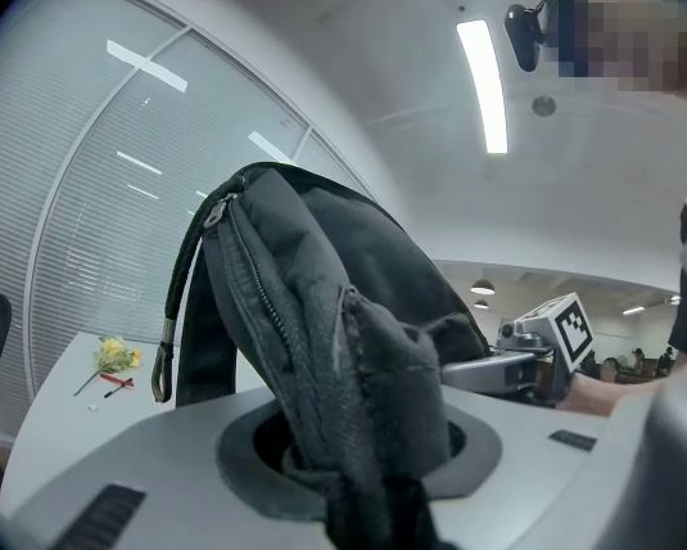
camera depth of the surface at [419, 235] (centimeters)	277
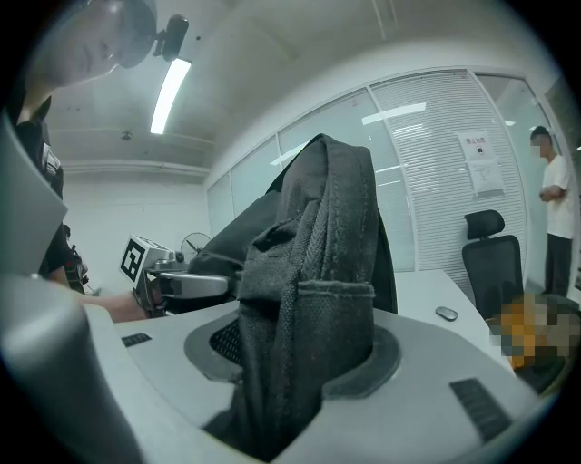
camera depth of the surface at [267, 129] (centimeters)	149
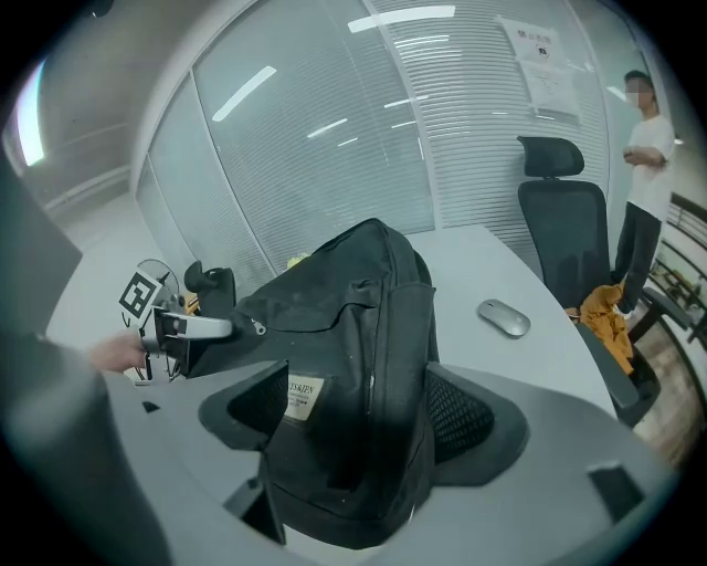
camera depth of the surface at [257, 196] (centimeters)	83
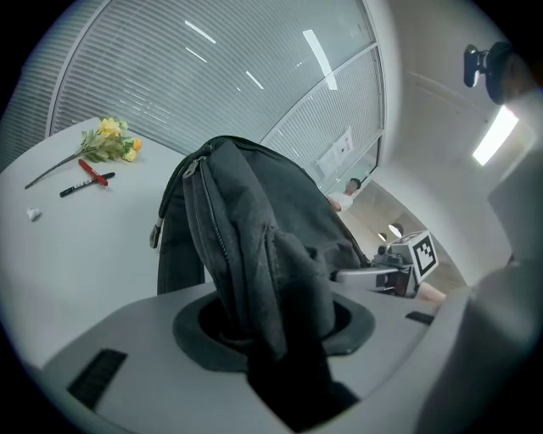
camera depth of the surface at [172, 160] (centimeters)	41
